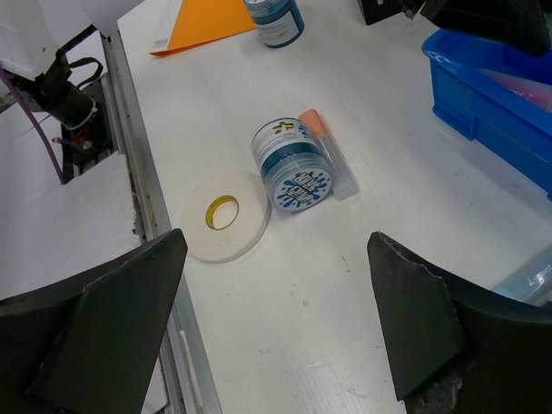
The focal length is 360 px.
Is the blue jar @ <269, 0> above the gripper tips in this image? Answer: Yes.
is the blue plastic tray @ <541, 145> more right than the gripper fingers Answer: Yes.
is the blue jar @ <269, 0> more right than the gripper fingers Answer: No.
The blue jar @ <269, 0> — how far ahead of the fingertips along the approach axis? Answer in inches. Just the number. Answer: 15.7
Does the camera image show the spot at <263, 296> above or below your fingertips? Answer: Below.
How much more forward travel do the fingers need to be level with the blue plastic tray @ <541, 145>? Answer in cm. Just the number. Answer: 9.8
